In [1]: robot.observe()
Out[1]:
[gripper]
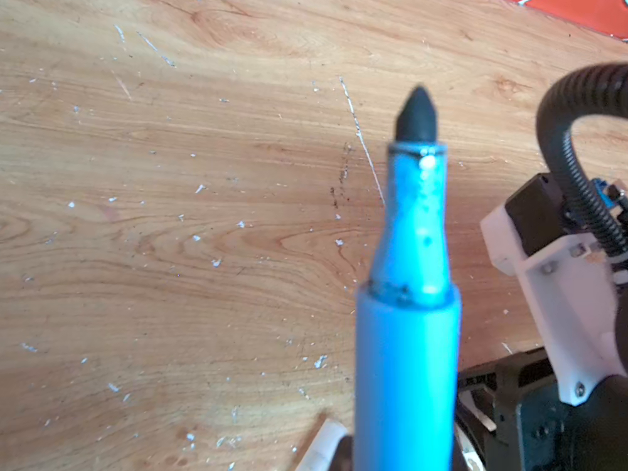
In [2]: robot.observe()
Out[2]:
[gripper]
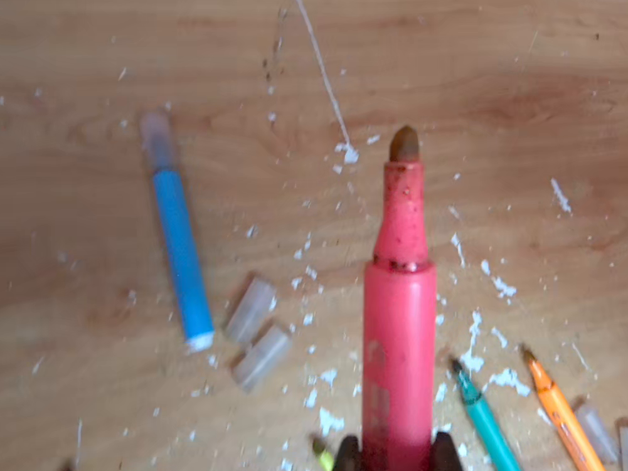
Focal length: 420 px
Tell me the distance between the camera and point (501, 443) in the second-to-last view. around 6.5 inches
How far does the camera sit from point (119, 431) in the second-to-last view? around 8.5 inches
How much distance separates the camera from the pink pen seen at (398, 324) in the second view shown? around 3.1 inches
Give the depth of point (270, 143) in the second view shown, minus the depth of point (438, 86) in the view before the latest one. -4.0 inches
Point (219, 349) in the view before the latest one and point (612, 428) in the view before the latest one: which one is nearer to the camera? point (612, 428) in the view before the latest one
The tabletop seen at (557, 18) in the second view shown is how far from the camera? around 13.6 inches
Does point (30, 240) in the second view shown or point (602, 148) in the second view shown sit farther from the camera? point (602, 148) in the second view shown
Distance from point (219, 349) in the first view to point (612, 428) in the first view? around 7.4 inches
